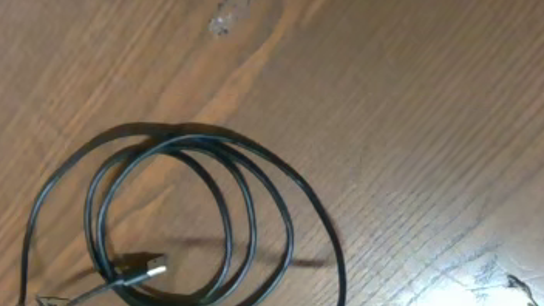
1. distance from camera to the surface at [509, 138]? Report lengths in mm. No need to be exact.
About 292 mm
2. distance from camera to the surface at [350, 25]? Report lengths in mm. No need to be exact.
About 310 mm
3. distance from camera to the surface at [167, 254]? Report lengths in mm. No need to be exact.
About 350 mm
